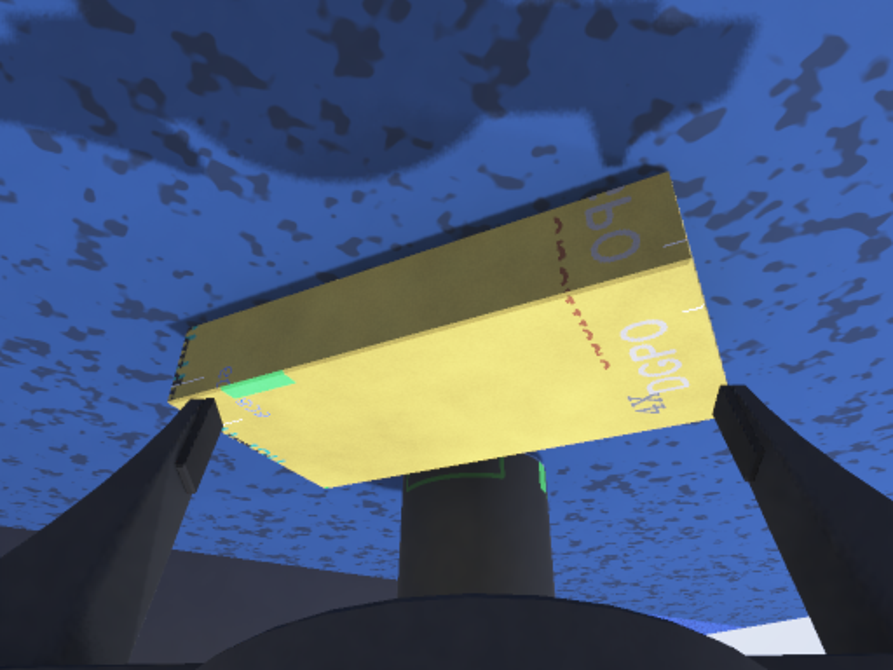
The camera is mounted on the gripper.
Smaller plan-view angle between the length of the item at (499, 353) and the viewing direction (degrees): 63
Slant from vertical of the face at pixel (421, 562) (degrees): 0
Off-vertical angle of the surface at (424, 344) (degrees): 89
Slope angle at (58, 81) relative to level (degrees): 0
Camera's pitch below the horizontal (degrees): 33
